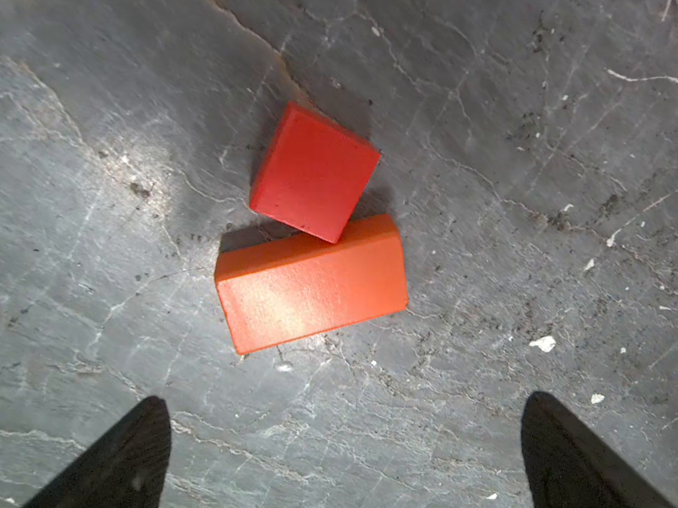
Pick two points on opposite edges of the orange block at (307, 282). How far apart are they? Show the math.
Actual span ≈ 6.0 cm
Edges: (222, 307), (403, 256)
Span in pixels = sqrt((403 - 222)^2 + (307 - 256)^2) = 188 px
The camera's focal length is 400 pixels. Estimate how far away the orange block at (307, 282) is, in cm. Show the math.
Depth = focal length * actual span / span in pixels = 400 * 6.0 / 188 = 12.8 cm
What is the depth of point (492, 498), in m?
0.209
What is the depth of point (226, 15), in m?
0.113
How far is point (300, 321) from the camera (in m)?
0.134
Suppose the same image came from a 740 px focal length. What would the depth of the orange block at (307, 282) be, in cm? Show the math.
Depth = focal length * actual span / span in pixels = 740 * 6.0 / 188 = 23.6 cm
